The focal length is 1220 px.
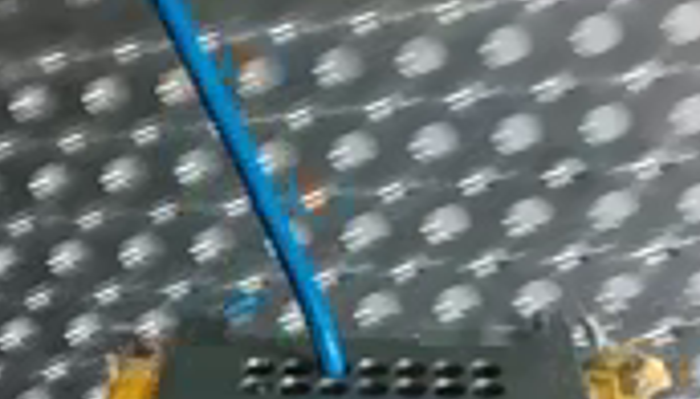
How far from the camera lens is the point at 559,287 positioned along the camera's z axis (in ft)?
0.992

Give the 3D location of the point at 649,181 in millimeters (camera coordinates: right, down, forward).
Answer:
(71, -4, 294)

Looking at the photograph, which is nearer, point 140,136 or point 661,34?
point 661,34

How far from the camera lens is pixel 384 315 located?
1.018ft

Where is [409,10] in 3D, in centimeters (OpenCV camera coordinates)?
(1.4, -4.4, 29.2)

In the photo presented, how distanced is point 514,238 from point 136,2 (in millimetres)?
109

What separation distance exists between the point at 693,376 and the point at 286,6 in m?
0.137

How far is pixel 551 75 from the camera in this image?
0.289 meters

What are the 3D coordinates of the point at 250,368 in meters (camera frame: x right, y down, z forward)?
(-0.010, 0.017, 0.126)

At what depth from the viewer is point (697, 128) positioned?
291 millimetres

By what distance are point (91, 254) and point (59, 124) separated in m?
0.034

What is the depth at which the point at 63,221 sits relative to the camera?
0.324 meters

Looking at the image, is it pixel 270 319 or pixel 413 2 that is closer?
pixel 413 2

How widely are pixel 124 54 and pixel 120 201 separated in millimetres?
37

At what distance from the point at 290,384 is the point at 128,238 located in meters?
0.205

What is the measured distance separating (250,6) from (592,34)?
81 millimetres

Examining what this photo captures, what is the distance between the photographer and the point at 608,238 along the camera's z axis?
29.8 centimetres

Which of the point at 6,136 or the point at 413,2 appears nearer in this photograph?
the point at 413,2

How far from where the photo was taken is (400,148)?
0.300m

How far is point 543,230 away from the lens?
0.978 ft

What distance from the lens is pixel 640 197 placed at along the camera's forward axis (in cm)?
29.6
